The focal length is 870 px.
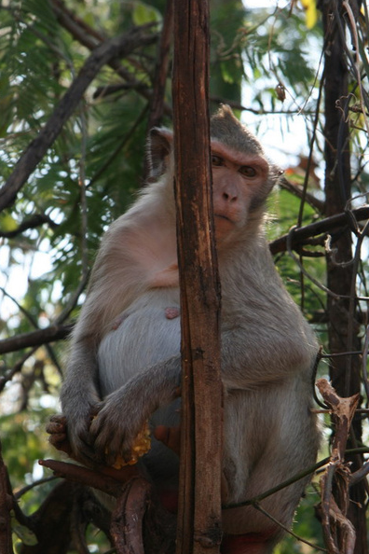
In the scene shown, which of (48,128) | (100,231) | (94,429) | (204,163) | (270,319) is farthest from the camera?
(100,231)

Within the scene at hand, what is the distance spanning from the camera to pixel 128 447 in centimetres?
311

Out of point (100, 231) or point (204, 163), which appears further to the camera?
point (100, 231)

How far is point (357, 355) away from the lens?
4.04 metres

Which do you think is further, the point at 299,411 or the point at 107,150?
the point at 107,150

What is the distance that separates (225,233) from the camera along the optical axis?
3.76m

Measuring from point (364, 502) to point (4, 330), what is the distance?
3.68 meters

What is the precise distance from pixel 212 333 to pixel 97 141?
3456 mm

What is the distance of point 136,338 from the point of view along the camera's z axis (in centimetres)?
376

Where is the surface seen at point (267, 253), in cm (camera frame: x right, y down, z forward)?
(40, -11, 416)

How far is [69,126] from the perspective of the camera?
5443 mm

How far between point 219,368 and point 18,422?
154 inches

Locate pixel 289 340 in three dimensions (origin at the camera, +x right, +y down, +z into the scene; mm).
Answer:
(447, 272, 3707)

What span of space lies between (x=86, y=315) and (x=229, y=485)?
118 cm

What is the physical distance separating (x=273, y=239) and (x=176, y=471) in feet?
6.69

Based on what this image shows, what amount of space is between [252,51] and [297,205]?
1.05m

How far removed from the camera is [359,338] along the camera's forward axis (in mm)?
4281

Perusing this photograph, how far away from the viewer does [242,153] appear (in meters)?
3.92

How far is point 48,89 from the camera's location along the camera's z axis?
541cm

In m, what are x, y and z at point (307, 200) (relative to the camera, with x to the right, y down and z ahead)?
(0.70, -0.44, 5.01)

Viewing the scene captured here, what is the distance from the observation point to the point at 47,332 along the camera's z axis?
4546mm

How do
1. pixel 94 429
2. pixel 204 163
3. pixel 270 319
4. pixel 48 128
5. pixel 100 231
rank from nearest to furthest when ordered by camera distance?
1. pixel 204 163
2. pixel 94 429
3. pixel 270 319
4. pixel 48 128
5. pixel 100 231

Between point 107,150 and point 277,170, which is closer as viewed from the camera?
point 277,170
